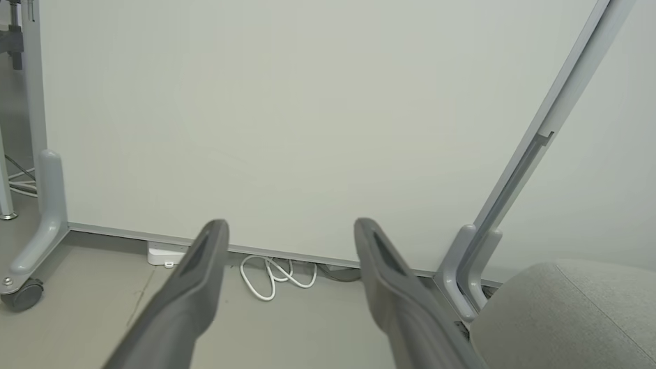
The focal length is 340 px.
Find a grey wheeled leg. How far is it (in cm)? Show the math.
Pixel: (19, 289)
Endpoints: (14, 310), (62, 170)
Size in pixels = √((62 - 14)² + (310 - 170)²) = 148 px
Real size ≈ 27.7 cm
Depth = focal length · real size / size in pixels = 340 · 27.7 / 148 = 63.6 cm
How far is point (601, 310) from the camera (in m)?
0.47
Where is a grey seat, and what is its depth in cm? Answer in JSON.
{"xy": [611, 342], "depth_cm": 43.5}
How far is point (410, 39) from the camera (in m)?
0.62
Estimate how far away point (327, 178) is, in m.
0.74
